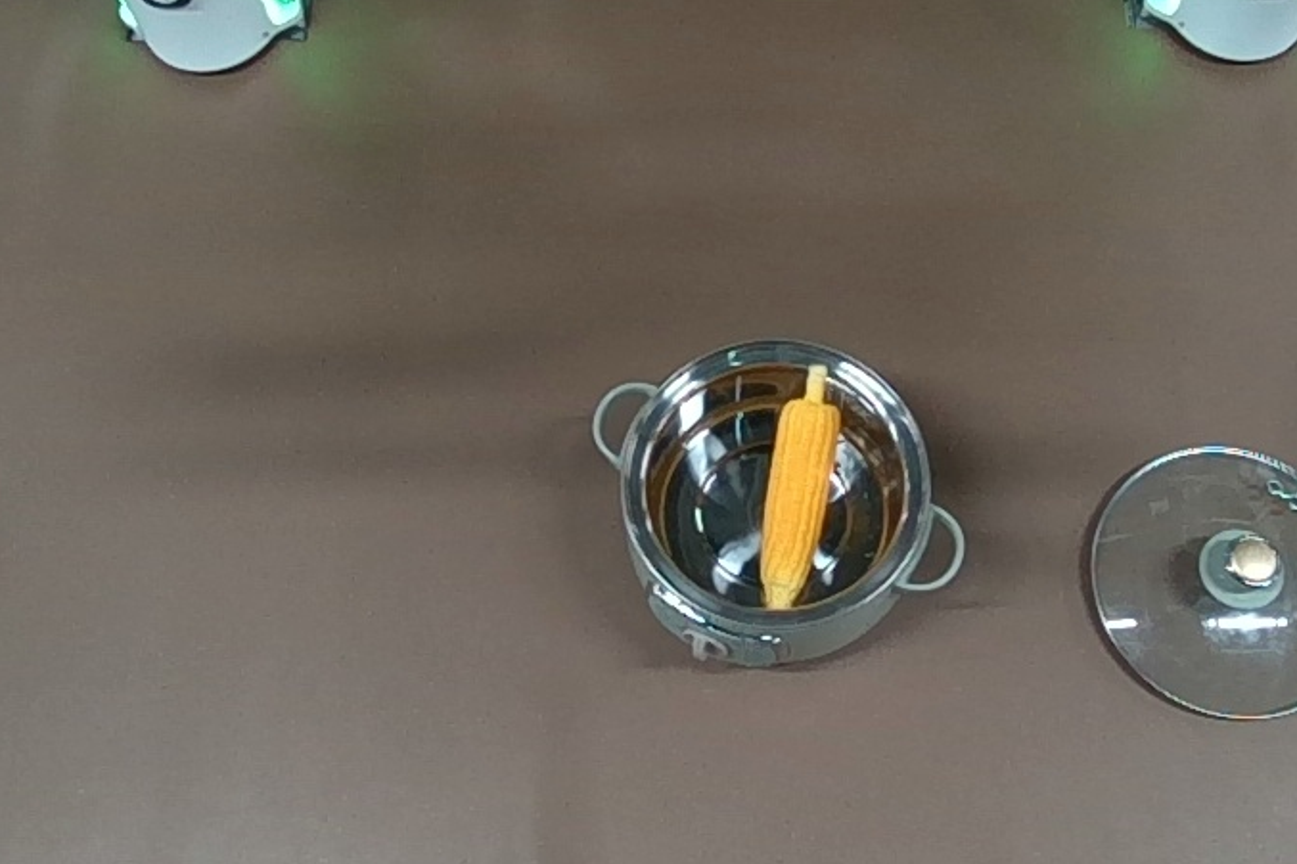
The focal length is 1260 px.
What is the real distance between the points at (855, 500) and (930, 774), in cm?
23.1
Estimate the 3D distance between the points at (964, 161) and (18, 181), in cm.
92.4
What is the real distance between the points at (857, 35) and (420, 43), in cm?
44.3
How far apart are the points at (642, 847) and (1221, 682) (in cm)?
49.3
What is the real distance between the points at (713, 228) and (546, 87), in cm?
23.4
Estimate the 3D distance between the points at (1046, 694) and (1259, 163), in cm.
56.6
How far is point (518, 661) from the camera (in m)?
1.063
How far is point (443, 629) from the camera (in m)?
1.079
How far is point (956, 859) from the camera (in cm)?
100.1
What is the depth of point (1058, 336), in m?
1.158
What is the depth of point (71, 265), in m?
1.203
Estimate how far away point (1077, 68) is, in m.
1.263
